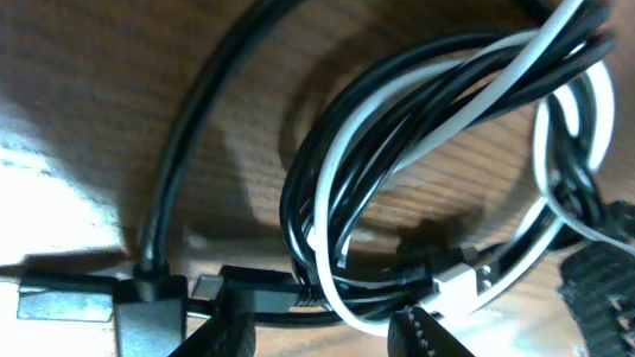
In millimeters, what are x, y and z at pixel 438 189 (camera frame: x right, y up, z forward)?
(40, -4, 126)

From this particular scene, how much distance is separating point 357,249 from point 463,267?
3.6 centimetres

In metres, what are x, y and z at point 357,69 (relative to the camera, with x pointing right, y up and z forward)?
(0.009, 0.024, 0.087)

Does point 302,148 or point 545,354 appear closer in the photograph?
point 302,148

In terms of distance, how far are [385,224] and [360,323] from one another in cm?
3.2

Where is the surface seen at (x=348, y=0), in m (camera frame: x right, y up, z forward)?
(0.006, 0.035, 0.077)

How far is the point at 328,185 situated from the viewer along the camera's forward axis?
0.277 ft

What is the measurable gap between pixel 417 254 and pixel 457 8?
0.081 metres

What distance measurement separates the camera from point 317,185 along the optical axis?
0.280 ft

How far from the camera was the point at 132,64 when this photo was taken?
69 mm

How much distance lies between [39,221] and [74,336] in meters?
0.041

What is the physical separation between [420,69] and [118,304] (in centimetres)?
8.3

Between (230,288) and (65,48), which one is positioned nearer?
(65,48)

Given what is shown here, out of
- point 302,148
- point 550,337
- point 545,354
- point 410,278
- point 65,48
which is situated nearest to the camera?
point 65,48

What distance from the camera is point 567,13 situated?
0.077 metres

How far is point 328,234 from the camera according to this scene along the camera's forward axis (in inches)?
3.53

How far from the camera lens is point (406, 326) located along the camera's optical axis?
0.289 ft

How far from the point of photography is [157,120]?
76mm

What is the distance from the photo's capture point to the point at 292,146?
0.093m

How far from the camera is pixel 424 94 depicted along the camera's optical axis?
0.084 m

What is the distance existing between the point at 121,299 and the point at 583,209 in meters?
0.143

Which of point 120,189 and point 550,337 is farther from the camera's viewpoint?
point 550,337

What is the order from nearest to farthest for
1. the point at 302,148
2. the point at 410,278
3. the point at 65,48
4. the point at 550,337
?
the point at 65,48 < the point at 302,148 < the point at 410,278 < the point at 550,337
